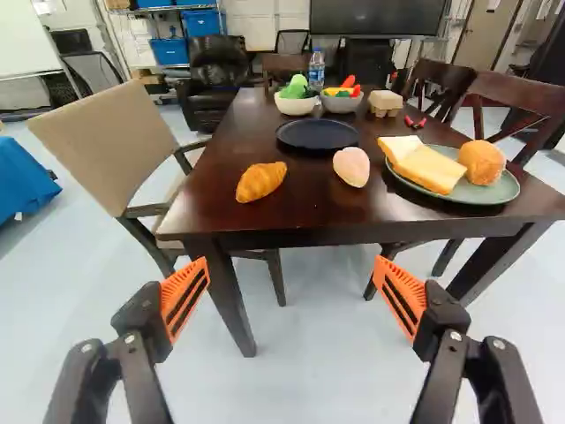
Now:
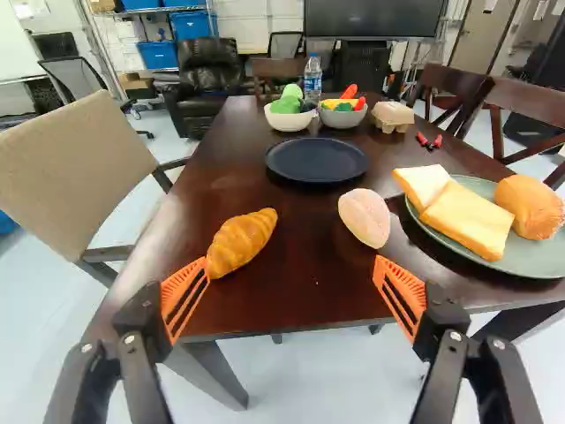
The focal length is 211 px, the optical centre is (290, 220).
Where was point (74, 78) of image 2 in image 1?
[93, 72]
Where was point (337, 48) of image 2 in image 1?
[342, 45]
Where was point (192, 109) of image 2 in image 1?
[202, 103]
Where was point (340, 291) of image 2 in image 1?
[331, 212]
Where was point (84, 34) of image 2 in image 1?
[98, 31]
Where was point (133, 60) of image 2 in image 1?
[146, 56]
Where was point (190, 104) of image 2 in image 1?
[200, 98]
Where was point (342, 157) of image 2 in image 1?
[340, 134]
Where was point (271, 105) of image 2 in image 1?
[279, 93]
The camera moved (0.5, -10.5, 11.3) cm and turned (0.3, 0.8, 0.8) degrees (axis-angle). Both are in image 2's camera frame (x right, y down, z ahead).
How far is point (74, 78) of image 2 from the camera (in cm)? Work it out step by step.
Same point in image 1: (93, 72)
Lens distortion: too large to triangulate
Depth by eye ≈ 178.2 cm
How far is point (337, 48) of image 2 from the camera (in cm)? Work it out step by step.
Same point in image 1: (342, 45)
Lens distortion: small
Without the rotation = (342, 45) rotated by (-0.3, -0.8, -0.8) degrees = (336, 47)
Disparity in x = 336 - 337 = -1 px, too small to triangulate
Depth by eye ≈ 305.6 cm
